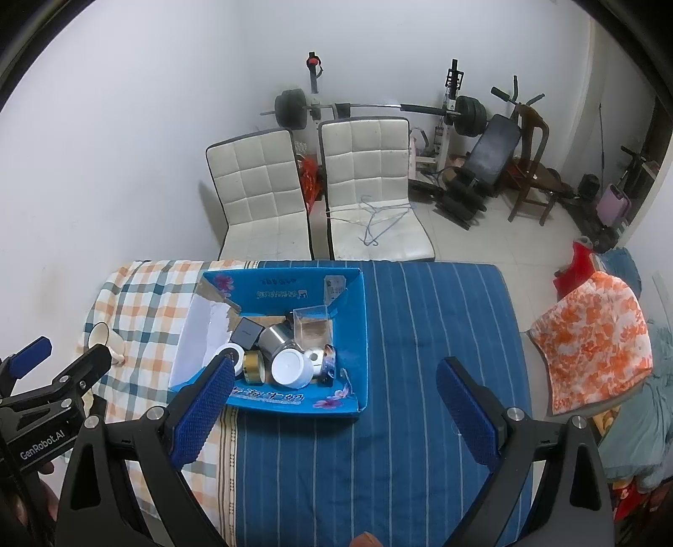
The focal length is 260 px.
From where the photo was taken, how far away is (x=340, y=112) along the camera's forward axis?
1520 millimetres

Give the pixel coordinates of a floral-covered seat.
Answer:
[589, 341]

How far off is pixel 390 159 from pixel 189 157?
37.90 inches

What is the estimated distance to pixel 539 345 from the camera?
0.72 meters

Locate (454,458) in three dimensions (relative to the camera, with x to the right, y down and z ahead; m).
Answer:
(0.225, 0.319, 0.366)

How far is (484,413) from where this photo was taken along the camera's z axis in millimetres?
69

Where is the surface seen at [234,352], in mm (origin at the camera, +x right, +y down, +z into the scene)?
(-199, 133, 483)

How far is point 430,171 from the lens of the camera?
1993mm

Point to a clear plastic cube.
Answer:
(312,325)

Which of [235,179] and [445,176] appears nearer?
[235,179]

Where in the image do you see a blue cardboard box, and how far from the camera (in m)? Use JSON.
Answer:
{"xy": [356, 337], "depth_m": 0.436}

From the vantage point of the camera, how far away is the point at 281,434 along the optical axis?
0.42 meters

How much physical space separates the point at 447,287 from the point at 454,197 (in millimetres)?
1364

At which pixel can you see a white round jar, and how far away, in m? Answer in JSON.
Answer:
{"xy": [291, 369], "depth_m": 0.434}

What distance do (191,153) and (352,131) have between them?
0.78m

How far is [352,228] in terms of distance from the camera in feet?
3.71

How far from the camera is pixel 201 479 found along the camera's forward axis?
36.0cm

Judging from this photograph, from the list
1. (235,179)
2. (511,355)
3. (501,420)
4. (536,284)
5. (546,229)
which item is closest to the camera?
(501,420)

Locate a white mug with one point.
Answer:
[103, 339]

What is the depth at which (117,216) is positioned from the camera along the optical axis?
25.14 inches

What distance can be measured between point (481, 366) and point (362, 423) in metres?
0.27

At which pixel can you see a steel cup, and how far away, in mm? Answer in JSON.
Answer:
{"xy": [276, 337], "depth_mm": 470}

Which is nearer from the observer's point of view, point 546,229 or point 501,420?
point 501,420
